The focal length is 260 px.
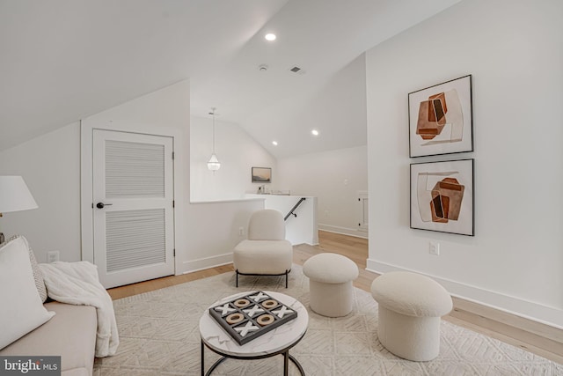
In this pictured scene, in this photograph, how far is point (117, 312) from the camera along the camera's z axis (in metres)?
2.33

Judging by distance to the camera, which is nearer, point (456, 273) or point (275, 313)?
point (275, 313)

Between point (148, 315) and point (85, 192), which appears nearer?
point (148, 315)

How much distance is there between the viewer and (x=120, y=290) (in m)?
2.88

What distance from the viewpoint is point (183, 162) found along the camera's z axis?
342 centimetres

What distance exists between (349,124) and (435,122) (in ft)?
8.58

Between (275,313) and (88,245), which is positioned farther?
(88,245)

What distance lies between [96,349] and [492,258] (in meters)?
3.20

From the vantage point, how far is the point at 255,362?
5.51 feet

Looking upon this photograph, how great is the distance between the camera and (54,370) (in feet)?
3.42

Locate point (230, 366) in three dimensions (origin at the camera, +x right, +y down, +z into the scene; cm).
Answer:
(-32, 115, 164)

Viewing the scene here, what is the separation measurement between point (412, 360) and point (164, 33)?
290 centimetres

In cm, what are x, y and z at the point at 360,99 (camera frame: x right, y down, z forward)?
(138, -156, 448)

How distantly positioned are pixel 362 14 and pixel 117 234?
11.7ft

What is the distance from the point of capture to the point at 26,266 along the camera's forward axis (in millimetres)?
1368

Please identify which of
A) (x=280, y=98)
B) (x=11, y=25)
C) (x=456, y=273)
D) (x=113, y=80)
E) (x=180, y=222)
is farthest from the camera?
(x=280, y=98)

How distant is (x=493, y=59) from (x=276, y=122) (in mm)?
4483

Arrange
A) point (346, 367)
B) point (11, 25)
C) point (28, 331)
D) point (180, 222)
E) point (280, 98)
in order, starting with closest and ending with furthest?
1. point (11, 25)
2. point (28, 331)
3. point (346, 367)
4. point (180, 222)
5. point (280, 98)

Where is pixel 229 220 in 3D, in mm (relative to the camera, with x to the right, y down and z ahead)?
(-778, 484, 3791)

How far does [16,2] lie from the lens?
0.89 metres

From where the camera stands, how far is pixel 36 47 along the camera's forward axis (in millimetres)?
1179

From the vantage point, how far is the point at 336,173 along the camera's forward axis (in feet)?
20.5

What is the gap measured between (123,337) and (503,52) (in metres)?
3.93
